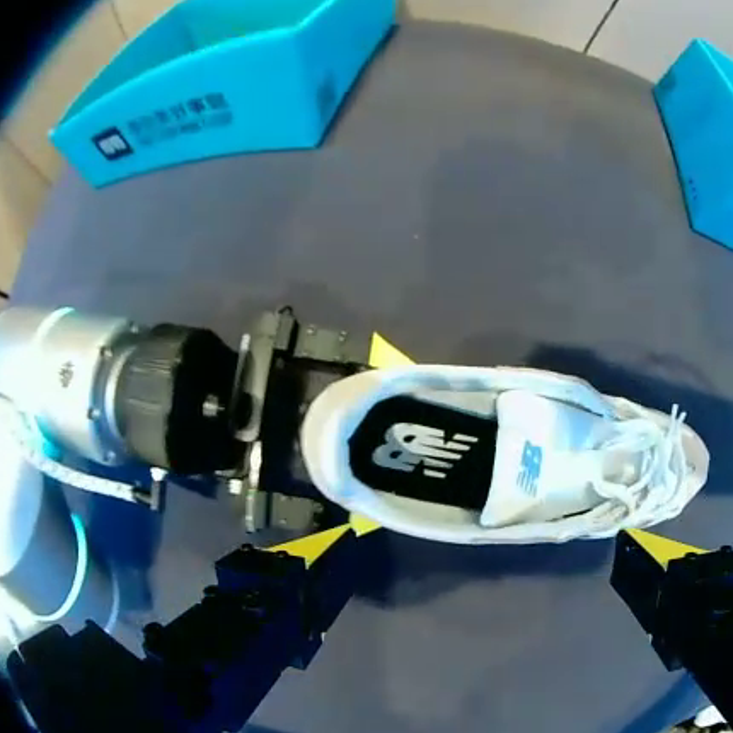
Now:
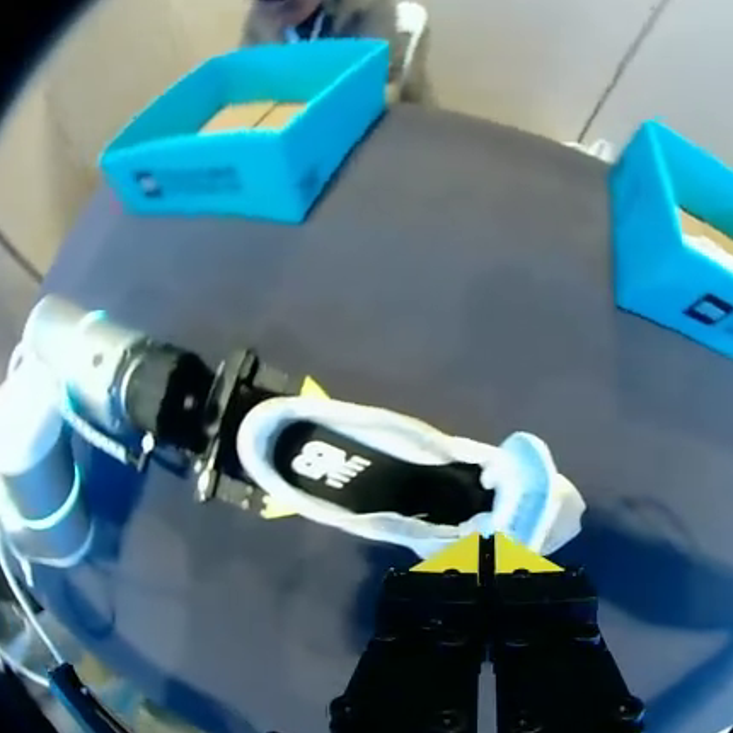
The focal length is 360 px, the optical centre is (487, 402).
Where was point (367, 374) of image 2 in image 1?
[442, 321]
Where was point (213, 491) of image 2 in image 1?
[266, 520]
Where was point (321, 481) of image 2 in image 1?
[415, 473]
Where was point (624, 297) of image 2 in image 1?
[698, 222]
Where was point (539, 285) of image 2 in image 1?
[616, 206]
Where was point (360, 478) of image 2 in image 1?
[466, 461]
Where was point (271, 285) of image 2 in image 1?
[291, 225]
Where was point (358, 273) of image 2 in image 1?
[406, 197]
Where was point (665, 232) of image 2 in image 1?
out of view
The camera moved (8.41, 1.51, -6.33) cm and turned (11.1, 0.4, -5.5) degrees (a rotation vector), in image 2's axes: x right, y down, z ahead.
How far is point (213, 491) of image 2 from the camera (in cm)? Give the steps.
Same point in image 1: (266, 520)
Lens distortion: too large to triangulate
Depth ≈ 21.9 cm
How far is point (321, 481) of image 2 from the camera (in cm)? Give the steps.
Same point in image 1: (415, 473)
Lens distortion: too large to triangulate
Depth ≈ 26.0 cm
